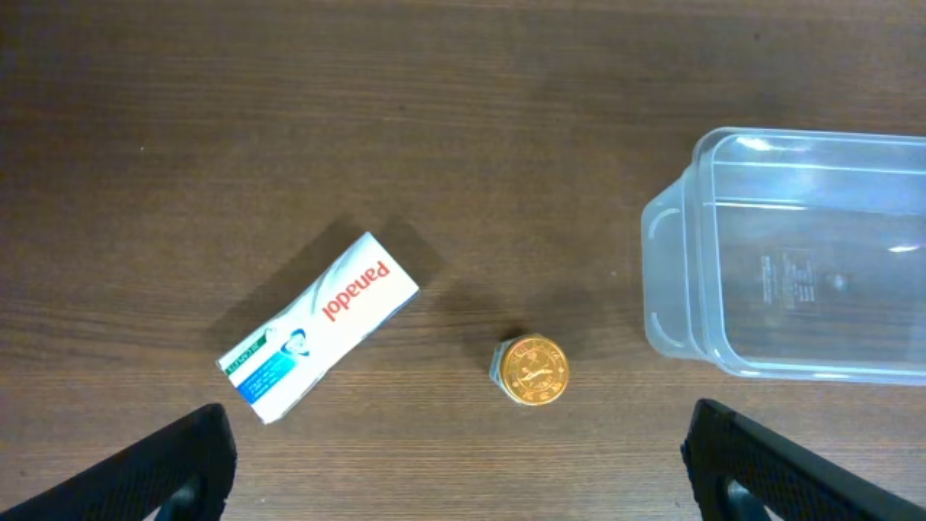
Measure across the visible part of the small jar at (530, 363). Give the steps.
Actual span ≈ 3.9 cm
Edges: (530, 335), (530, 404)
Apparent span = 404 − 335 = 69 px
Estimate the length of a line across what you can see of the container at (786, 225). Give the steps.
Actual span ≈ 13.2 cm
Edges: (780, 376), (791, 131)
Apparent span = √((791 − 780)² + (376 − 131)²) = 245 px
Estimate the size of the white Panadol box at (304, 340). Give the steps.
Actual span ≈ 11.8 cm
Edges: (243, 394), (395, 262)
Apparent span = √((395 − 243)² + (394 − 262)²) = 201 px
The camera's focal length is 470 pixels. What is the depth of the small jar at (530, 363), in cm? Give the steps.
Depth = focal length × actual span / apparent span = 470 × 3.9 / 69 = 26.6 cm
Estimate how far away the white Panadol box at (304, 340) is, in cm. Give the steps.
Depth = focal length × actual span / apparent span = 470 × 11.8 / 201 = 27.6 cm
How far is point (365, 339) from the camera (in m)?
0.317
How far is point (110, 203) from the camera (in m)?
0.323
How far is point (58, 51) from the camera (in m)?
0.342
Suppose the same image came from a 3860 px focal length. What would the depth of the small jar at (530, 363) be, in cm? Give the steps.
Depth = focal length × actual span / apparent span = 3860 × 3.9 / 69 = 218.2 cm
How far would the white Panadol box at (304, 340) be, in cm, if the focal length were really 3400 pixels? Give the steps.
Depth = focal length × actual span / apparent span = 3400 × 11.8 / 201 = 199.6 cm
